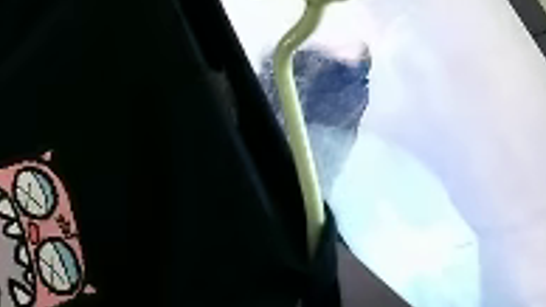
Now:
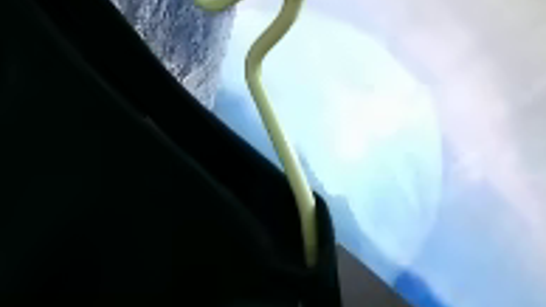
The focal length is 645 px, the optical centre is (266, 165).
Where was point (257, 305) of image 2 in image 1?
on the gripper
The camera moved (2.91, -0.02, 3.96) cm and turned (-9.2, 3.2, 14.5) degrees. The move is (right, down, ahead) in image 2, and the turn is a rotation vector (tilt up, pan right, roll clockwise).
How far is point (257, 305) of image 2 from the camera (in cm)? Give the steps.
Match in image 1: it moves with the camera, so can't triangulate
Estimated depth ~ 12.3 cm
